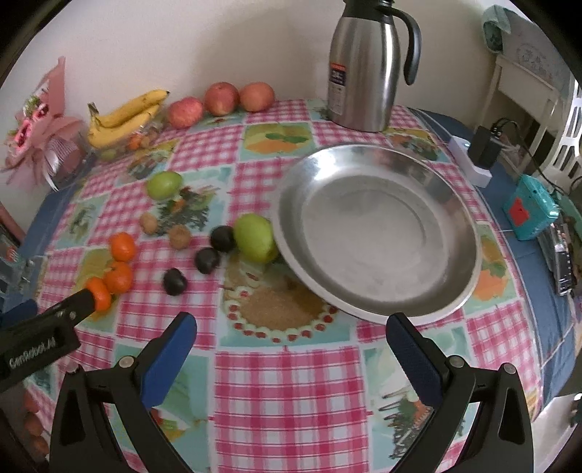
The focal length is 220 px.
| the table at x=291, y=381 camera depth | 15.7 centimeters. |
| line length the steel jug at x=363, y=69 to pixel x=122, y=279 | 43.5 centimeters. |
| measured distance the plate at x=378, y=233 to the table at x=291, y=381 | 17.2 centimeters. |
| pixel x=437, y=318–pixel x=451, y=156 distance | 33.6 centimeters. |
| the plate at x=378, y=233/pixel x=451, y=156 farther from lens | Pixel x=451, y=156. |
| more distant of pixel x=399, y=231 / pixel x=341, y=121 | Pixel x=341, y=121. |
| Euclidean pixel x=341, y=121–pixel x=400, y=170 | 16.2 centimeters. |
